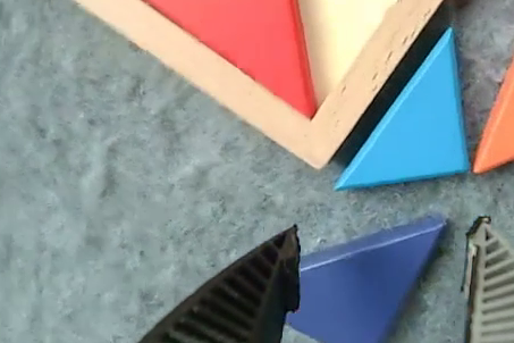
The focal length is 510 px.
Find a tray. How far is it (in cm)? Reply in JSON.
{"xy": [193, 63], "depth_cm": 12.8}
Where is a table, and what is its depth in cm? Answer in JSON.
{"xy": [91, 237], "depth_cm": 15.6}
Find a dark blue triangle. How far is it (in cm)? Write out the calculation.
Location: (364, 287)
Endpoints: (326, 248), (409, 296)
Apparent span = sqrt((409 - 326)^2 + (296 - 248)^2) = 96 px
Actual span ≈ 2.5 cm
Depth = focal length * actual span / apparent span = 510 * 2.5 / 96 = 13.3 cm
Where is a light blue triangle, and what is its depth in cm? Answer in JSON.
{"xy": [419, 128], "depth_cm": 12.5}
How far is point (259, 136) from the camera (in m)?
0.140
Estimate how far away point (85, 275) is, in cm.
16.0
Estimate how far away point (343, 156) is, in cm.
13.8
